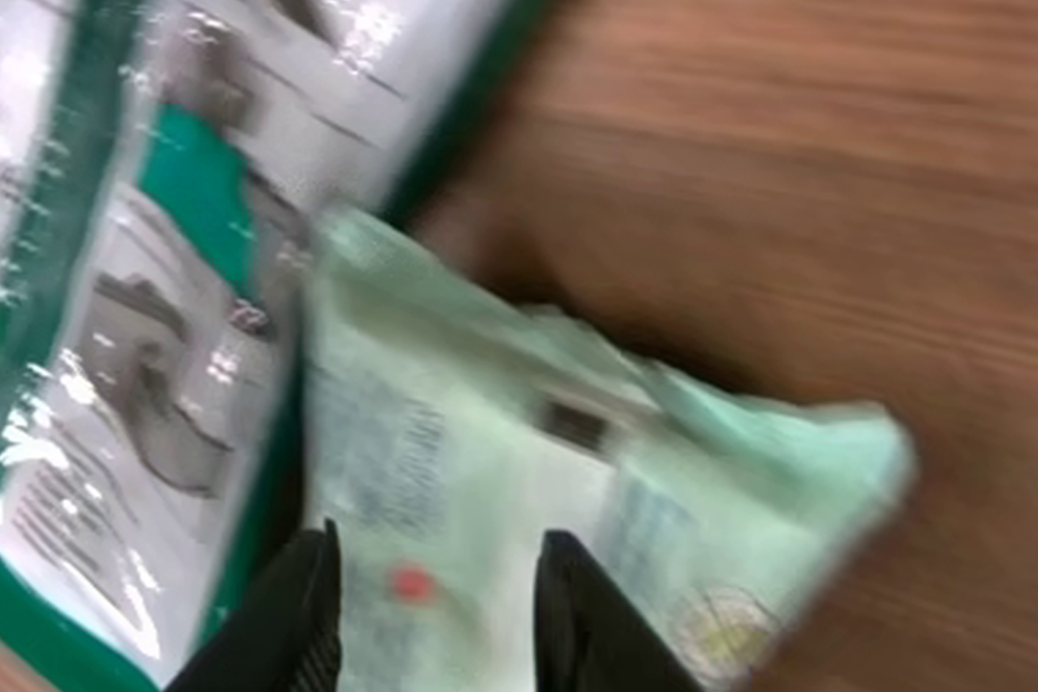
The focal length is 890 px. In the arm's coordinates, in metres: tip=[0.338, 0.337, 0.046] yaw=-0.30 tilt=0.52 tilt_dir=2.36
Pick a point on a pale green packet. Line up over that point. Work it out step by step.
Pale green packet: at (583, 470)
Spot straight below the gripper: (504, 496)
Gap right in the image ≈ 0.009 m
Gap up in the image ≈ 0.004 m
Image right, in the arm's axes = (cos(yaw), sin(yaw)) = (cos(-0.30), sin(-0.30)) = (0.955, -0.296)
Image up, in the arm's axes = (-sin(yaw), cos(yaw)) = (0.296, 0.955)
Move = gap right * image right + gap up * image up = 0.009 * (0.955, -0.296) + 0.004 * (0.296, 0.955) = (0.010, 0.001) m
Target = tip + move = (0.338, 0.337) + (0.010, 0.001) = (0.348, 0.338) m
Length of the move = sqrt(0.010^2 + 0.001^2) = 0.010 m
Lined up before moving (within 0.02 m)? 0.010 < 0.02, so yes
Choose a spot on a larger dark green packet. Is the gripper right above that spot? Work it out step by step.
Larger dark green packet: at (89, 223)
Spot straight below the gripper: (504, 496)
Gap right in the image ≈ -0.099 m
Gap up in the image ≈ 0.023 m
Image right, in the arm's axes = (cos(yaw), sin(yaw)) = (cos(-0.30), sin(-0.30)) = (0.955, -0.296)
Image up, in the arm's axes = (-sin(yaw), cos(yaw)) = (0.296, 0.955)
Move = gap right * image right + gap up * image up = -0.099 * (0.955, -0.296) + 0.023 * (0.296, 0.955) = (-0.088, 0.051) m
Target = tip + move = (0.338, 0.337) + (-0.088, 0.051) = (0.250, 0.388) m
Length of the move = sqrt((-0.088)^2 + 0.051^2) = 0.102 m
Lined up (within 0.02 m)? 0.102 >= 0.02, so no
